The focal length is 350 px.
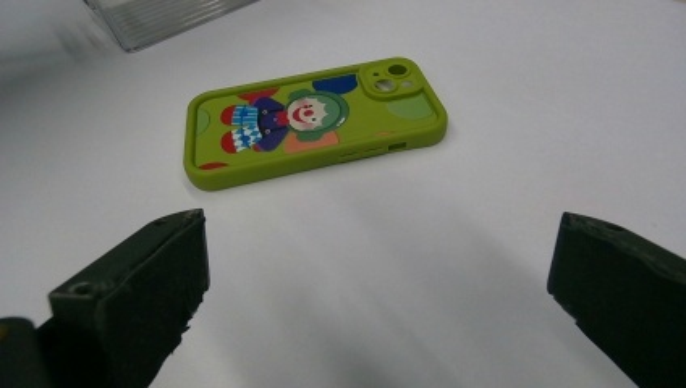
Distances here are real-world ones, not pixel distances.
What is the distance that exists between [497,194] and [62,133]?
0.900ft

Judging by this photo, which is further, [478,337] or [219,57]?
[219,57]

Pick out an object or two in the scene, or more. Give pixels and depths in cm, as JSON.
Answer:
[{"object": "green case", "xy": [316, 120], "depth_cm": 20.7}]

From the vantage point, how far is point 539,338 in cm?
13.7

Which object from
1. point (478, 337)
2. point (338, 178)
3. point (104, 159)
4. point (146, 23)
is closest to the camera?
point (478, 337)

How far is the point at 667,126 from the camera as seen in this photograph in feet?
0.661

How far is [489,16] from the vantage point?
0.289 m

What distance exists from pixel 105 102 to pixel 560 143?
300 millimetres

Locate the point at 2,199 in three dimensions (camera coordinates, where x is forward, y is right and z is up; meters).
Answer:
(0.201, -0.196, -0.003)

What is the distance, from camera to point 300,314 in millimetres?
149

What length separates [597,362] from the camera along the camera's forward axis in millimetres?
131

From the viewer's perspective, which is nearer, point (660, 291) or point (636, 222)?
point (660, 291)

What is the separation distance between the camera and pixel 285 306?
0.499ft

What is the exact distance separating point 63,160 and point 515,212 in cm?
26.3

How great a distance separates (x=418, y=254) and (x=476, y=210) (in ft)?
0.129

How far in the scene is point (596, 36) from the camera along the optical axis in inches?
10.34

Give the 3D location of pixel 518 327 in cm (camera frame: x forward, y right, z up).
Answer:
(14.0, 7.0, -5.4)

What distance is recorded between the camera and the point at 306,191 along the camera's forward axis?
0.621ft
